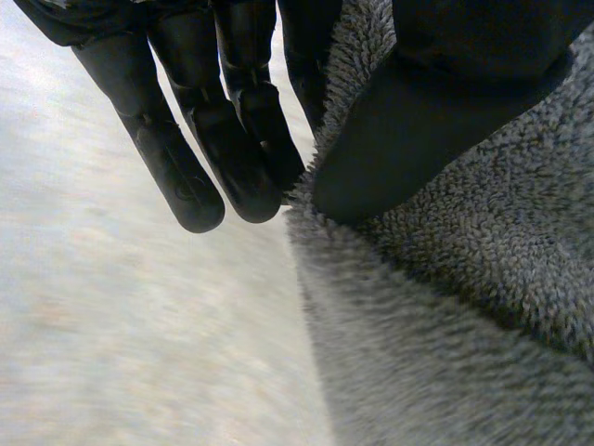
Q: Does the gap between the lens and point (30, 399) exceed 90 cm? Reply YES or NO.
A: NO.
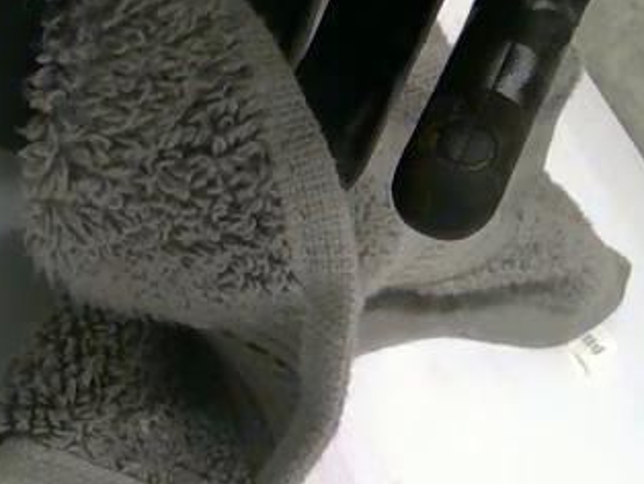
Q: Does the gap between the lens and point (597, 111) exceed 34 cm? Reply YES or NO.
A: YES.
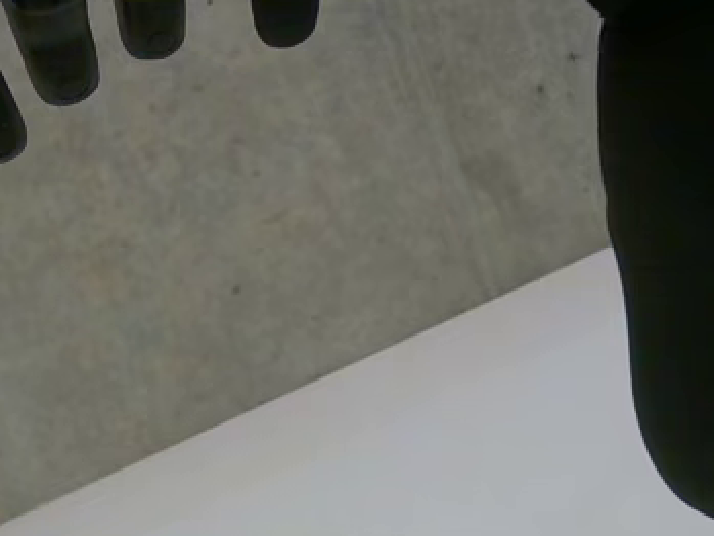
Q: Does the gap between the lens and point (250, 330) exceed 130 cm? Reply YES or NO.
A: NO.
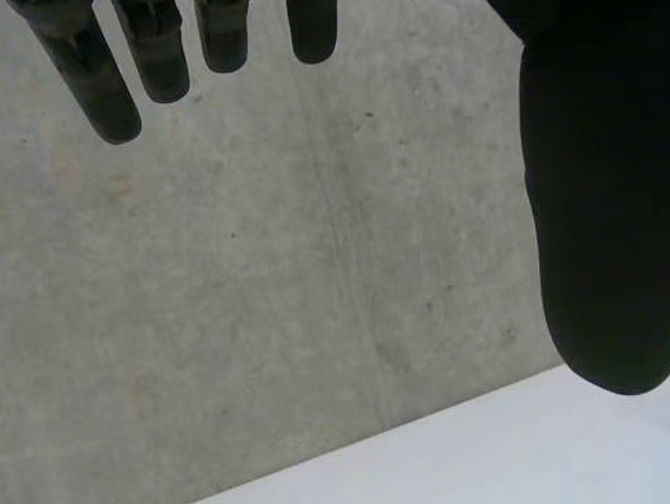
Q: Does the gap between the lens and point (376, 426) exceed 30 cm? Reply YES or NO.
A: YES.
